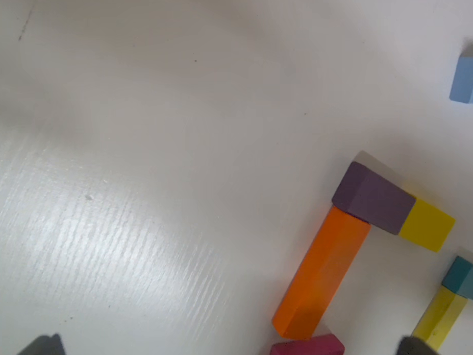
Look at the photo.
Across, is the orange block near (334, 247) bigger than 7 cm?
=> no
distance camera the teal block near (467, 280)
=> approx. 31.3 cm
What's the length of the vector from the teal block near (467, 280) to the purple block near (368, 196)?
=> approx. 17.7 cm
